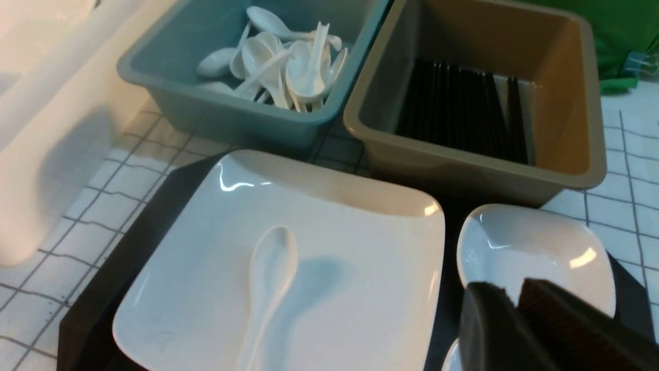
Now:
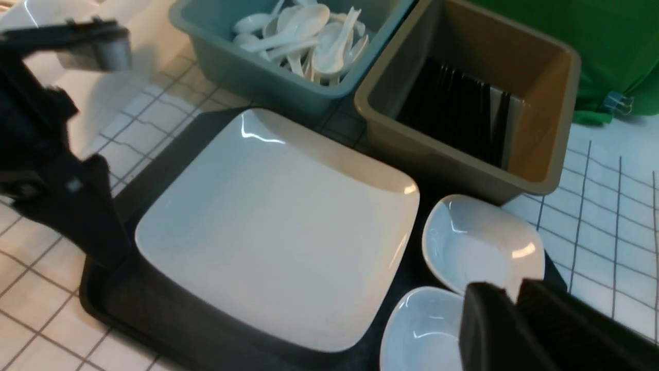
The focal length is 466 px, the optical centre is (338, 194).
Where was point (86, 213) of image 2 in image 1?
moved
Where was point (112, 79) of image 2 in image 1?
[66, 152]
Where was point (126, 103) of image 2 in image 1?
[90, 175]
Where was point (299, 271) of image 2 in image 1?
[317, 335]
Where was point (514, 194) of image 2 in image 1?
[554, 192]
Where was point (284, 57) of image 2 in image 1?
[257, 90]
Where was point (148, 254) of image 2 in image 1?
[130, 353]
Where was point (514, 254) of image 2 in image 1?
[572, 264]
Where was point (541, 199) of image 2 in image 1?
[586, 190]
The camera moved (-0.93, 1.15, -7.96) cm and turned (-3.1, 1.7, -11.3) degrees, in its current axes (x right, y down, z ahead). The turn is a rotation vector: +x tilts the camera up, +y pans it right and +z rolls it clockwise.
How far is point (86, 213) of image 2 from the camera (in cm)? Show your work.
In image 1: it moved, so can't triangulate
Estimated depth ≈ 29.8 cm
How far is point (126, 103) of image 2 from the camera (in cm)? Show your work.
In image 1: (90, 175)
Lens distortion: small
Without the rotation = (90, 175) rotated by (3.1, -1.7, 11.3) degrees = (82, 98)
Disparity in x = 82 - 126 = -44 px
Pixels from centre = 82 - 338 = -256 px
Depth = (focal length · move right - pixels from centre · move ahead) / disparity = (466 · (-0.93) - (-256) · (-7.96)) / (-44) = (-433.38 - 2037.76) / (-44) = -2471.14 / (-44) = 56.2 cm
